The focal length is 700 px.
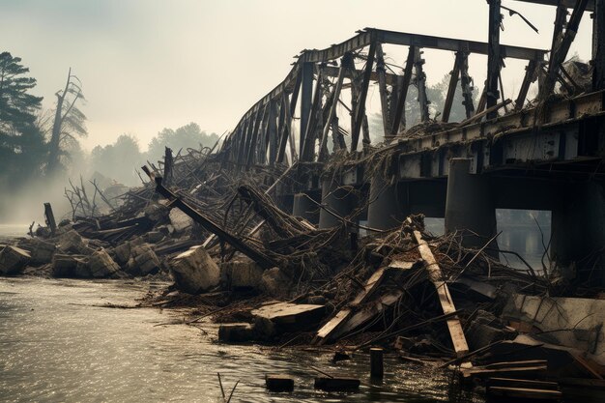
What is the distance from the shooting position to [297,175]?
24.1 m

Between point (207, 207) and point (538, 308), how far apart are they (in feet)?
55.4

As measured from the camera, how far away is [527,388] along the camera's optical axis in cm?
761

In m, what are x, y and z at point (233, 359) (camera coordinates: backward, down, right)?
(-9.55, 2.14, -0.94)

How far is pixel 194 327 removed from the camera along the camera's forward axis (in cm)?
1215

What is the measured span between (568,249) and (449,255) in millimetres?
4060

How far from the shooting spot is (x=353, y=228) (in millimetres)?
16406

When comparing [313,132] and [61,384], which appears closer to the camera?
[61,384]

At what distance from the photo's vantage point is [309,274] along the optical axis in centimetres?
1403

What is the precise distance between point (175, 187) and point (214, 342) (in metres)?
16.8

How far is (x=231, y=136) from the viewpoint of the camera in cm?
4500

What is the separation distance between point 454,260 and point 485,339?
314 centimetres

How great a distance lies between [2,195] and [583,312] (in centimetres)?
7581

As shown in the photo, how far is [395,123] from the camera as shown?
19.7 metres

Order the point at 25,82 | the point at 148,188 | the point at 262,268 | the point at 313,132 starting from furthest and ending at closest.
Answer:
the point at 25,82 → the point at 148,188 → the point at 313,132 → the point at 262,268

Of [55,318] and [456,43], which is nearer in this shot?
[55,318]

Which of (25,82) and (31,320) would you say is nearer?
(31,320)

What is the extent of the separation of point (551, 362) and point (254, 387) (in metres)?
3.71

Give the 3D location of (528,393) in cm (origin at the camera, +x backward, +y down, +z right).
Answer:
(-752, 206, 242)

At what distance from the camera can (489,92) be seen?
51.4 feet

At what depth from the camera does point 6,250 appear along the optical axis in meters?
20.9

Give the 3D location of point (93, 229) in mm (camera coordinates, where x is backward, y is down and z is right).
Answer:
(-27281, 1089, -8130)

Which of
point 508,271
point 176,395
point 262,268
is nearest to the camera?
point 176,395
